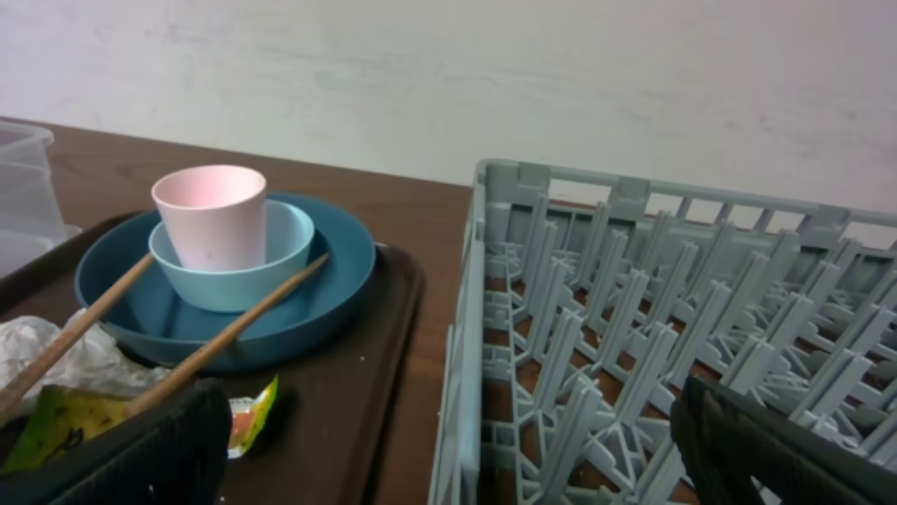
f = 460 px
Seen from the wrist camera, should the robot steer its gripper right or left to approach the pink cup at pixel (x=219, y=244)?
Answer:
left
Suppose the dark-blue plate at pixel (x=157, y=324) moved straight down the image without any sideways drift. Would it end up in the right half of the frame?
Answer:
no
